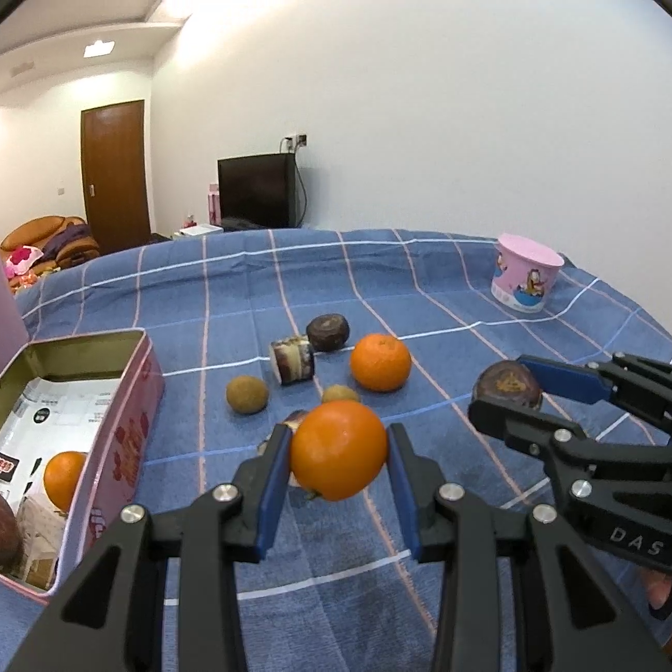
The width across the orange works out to 0.04 m.
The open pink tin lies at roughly 0.16 m from the camera.
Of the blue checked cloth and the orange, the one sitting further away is the blue checked cloth.
